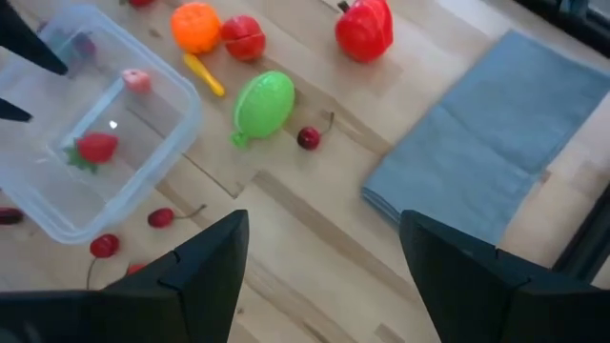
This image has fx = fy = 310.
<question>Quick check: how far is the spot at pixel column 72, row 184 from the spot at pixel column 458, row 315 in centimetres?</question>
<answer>37.8 cm</answer>
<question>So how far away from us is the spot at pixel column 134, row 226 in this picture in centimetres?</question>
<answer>31.6 cm</answer>
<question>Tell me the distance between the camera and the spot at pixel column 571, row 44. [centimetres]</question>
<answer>32.8 cm</answer>
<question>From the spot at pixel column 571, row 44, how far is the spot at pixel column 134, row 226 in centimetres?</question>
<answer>49.6 cm</answer>
